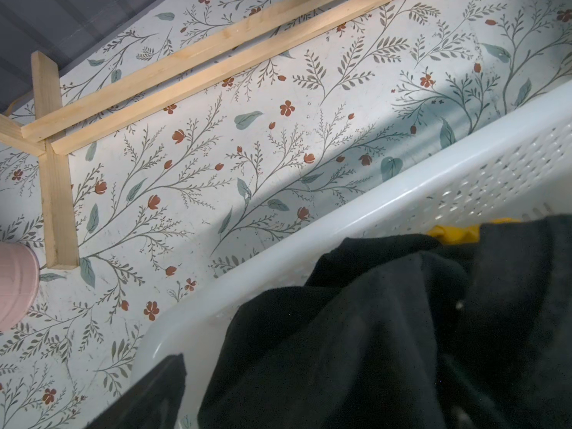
pixel <539, 115> depth estimate: 12.1 centimetres
nearer to lens (pixel <155, 68> / pixel <91, 26>): pixel <155, 68>
Euclidean pixel <401, 164>–pixel <91, 26>: 44.8 centimetres
pixel <525, 61> camera depth: 22.8 centimetres
camera depth of pixel <401, 164>: 23.6 centimetres
pixel <539, 115> → pixel <200, 36> length: 35.0 centimetres
further back: pixel <59, 391> or pixel <200, 36>: pixel <200, 36>
